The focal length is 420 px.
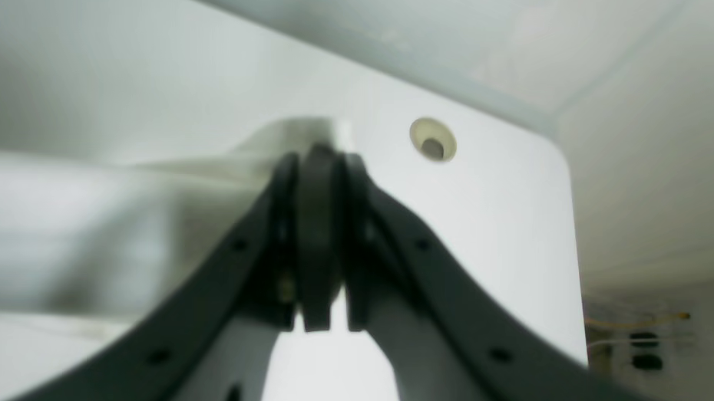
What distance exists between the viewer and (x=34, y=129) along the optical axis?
32.4cm

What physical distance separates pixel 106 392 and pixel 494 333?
0.172 feet

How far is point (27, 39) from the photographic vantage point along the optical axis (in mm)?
349

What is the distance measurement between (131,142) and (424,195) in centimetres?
29.1

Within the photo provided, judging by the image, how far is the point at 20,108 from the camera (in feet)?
1.068

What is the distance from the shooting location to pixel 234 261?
79mm

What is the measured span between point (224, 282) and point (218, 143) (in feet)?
1.109

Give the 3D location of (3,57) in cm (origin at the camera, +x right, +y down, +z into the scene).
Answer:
(-29.6, -12.0, 33.5)

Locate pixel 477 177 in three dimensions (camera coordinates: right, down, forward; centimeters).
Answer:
(14.0, -2.7, 50.2)

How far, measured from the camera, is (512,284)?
0.467 meters

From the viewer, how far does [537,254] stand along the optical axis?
49.6 centimetres

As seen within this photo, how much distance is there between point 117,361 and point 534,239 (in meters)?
0.508

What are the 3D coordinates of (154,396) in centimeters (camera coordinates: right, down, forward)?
(-2.5, 2.4, 4.9)

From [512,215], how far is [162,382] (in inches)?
19.47

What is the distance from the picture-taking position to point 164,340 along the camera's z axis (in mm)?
59

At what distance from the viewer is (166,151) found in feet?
1.189

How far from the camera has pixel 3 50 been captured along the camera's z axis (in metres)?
0.337
